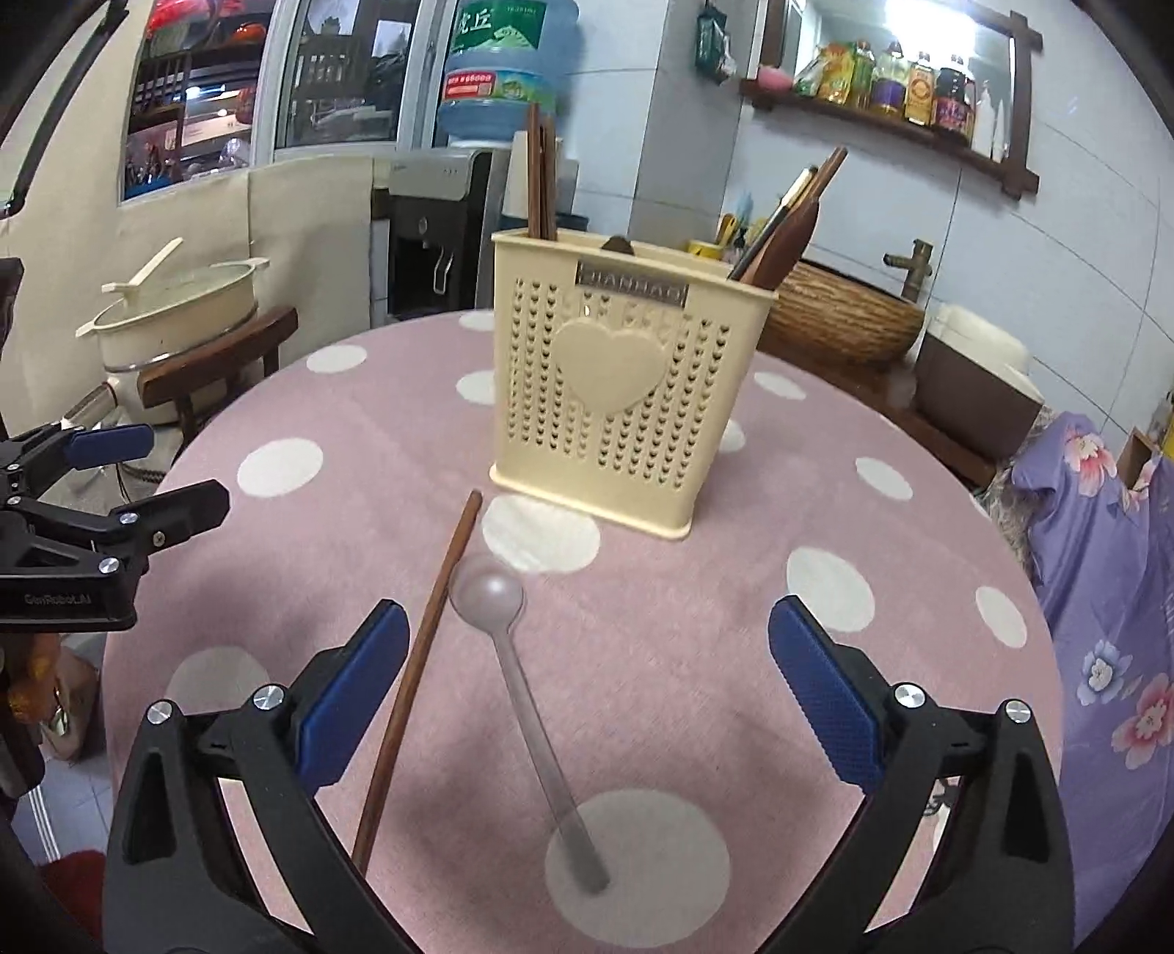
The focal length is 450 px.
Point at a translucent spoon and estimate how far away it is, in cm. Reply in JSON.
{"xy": [525, 690], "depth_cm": 17.7}
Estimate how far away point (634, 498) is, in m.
0.26
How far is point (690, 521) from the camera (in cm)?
27.5
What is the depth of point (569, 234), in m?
0.25
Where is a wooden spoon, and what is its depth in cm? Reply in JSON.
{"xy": [789, 235], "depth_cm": 16.4}
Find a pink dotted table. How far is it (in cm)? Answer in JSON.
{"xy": [734, 660], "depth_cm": 20.2}
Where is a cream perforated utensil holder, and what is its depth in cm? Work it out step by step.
Pixel: (624, 388)
Opposite edges: (494, 337), (731, 412)
Size in the image = sqrt((731 - 494)**2 + (412 - 337)**2) = 249 px
Real size ~ 12.9 cm
Depth = focal length * real size / size in the image = 450 * 12.9 / 249 = 23.3 cm
